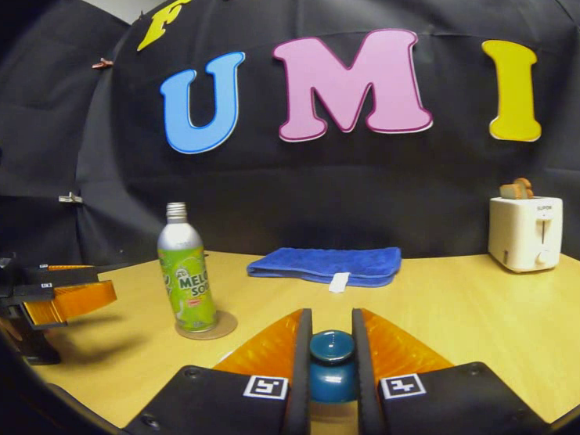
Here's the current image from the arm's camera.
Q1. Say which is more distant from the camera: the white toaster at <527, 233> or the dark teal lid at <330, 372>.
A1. white toaster

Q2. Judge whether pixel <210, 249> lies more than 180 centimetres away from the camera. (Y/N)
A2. N

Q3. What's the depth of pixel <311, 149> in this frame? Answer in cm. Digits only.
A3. 61.2

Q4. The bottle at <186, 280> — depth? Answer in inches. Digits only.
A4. 11.7

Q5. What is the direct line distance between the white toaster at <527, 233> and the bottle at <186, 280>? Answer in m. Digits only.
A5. 0.583

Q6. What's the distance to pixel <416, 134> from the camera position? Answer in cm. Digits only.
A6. 50.6

